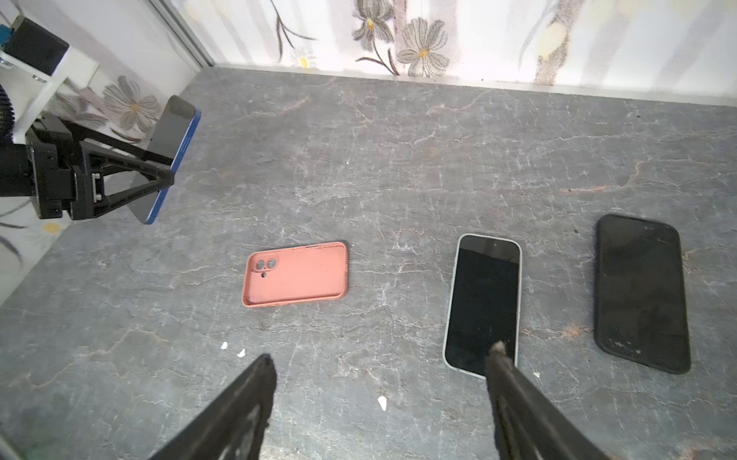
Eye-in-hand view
Prompt: gripper aperture needed for the phone case at pixel [294, 274], in inches?
Response: about 3.0 inches

Prompt: What would the phone case at pixel [294, 274] measure tip to tip, in inches?
Response: about 6.2 inches

Prompt: What is the direct line distance between the phone case at pixel [294, 274] and the worktop at pixel [398, 159], in inches?
Response: about 9.0 inches

Prompt: What distance is the phone case at pixel [294, 274] from the camera at, in inches?
Response: about 14.6 inches

